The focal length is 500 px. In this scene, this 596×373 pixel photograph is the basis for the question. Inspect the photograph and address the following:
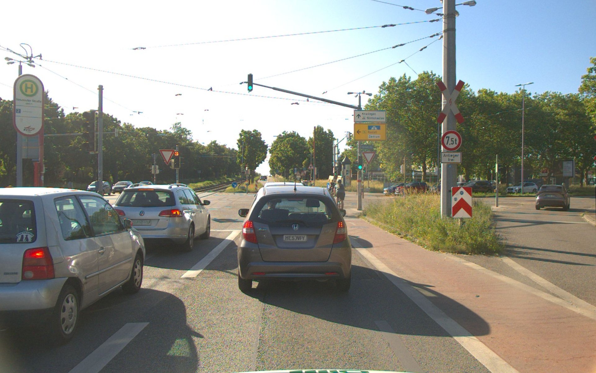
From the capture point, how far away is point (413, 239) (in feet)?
47.5

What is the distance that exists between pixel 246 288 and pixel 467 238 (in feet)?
23.2

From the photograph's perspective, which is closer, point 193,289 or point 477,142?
point 193,289

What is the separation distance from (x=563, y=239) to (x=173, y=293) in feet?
41.2

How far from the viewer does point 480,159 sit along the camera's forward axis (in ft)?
262

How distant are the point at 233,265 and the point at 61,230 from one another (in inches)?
195

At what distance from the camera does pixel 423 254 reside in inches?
453

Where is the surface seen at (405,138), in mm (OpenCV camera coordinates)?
(15357, -6384, 75112)

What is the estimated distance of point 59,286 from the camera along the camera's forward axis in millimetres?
4583

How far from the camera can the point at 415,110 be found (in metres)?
76.7

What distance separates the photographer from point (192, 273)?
8644 mm

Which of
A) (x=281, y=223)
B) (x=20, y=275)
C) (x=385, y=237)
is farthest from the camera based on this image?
(x=385, y=237)

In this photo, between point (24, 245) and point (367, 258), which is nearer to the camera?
point (24, 245)

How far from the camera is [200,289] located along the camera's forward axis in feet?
24.3

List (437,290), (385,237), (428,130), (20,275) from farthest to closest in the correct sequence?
(428,130) > (385,237) > (437,290) > (20,275)

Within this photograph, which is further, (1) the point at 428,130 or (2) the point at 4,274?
(1) the point at 428,130

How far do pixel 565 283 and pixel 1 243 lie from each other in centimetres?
809

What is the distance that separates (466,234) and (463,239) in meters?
0.14

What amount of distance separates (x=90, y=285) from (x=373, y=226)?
14487 millimetres

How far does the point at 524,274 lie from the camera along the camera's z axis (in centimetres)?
905

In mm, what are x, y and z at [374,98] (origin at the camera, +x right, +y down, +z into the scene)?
(11343, -12772, 78950)

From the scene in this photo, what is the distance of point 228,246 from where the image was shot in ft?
41.0

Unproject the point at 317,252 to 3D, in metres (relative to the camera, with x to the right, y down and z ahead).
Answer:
(0.20, 0.89, 6.84)
